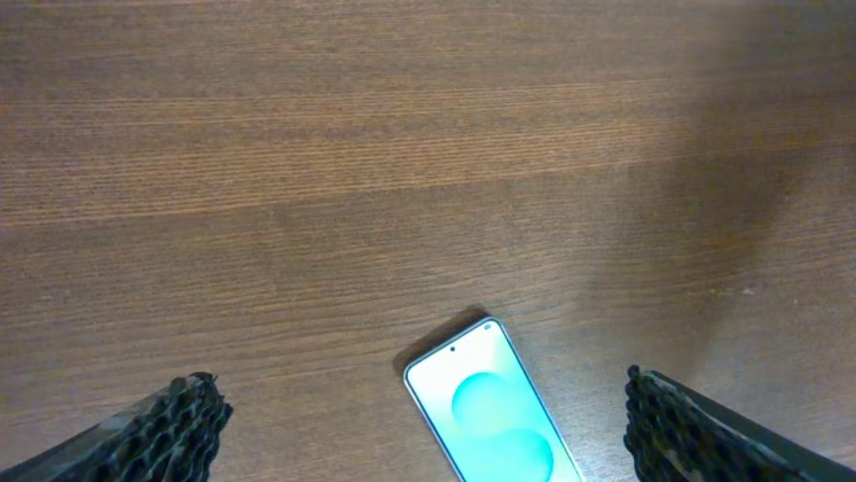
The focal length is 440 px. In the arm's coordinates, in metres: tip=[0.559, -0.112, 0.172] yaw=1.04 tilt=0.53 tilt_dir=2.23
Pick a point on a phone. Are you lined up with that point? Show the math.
Phone: at (468, 382)
Spot straight below the gripper: (366, 306)
Offset right in the picture: about 0.064 m
Offset up in the picture: about -0.047 m
Picture right, in the arm's axes = (cos(yaw), sin(yaw)) = (cos(1.04), sin(1.04)) = (0.506, 0.862)
Picture up, in the arm's axes = (-sin(yaw), cos(yaw)) = (-0.862, 0.506)
Move = offset right * picture right + offset up * picture up = 0.064 * (0.506, 0.862) + (-0.047) * (-0.862, 0.506) = (0.073, 0.031) m
Goal = tip + move = (0.559, -0.112) + (0.073, 0.031) = (0.632, -0.081) m
Distance to move = sqrt(0.073^2 + 0.031^2) = 0.079 m
Lined up (within 0.02 m)? 0.079 >= 0.02, so no
